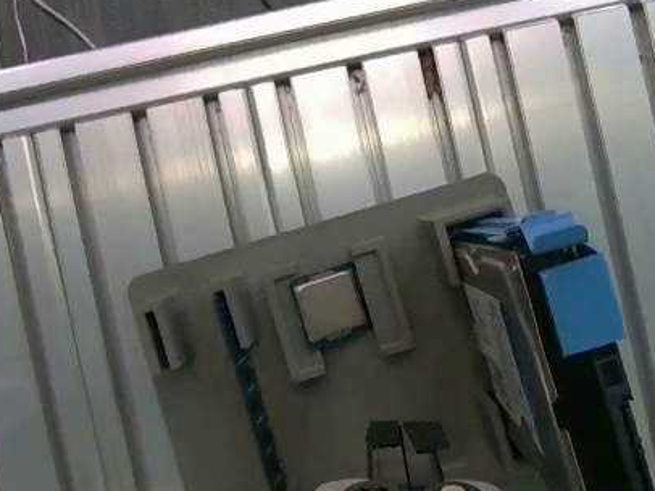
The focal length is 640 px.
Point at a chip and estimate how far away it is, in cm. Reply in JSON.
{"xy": [329, 306], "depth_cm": 32.8}
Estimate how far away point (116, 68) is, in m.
0.346
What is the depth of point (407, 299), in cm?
33.6
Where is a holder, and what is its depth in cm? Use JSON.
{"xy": [197, 312], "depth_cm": 33.5}
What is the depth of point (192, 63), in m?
0.356
